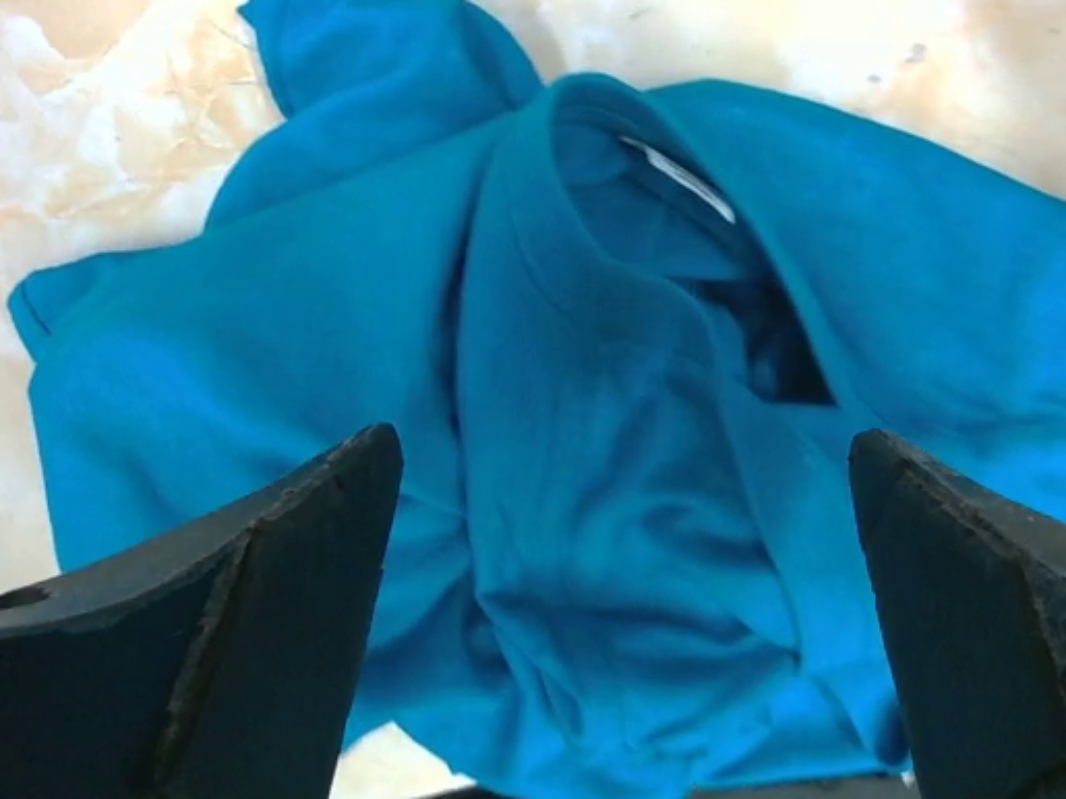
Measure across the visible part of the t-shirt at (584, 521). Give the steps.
Physical size ~ 19.0 cm
Edges: (484, 782), (753, 87)
Apparent size = sqrt((753 - 484)**2 + (782 - 87)**2) = 745 px
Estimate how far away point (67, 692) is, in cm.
6.2
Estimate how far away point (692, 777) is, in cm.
20.4
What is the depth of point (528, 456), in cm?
17.3
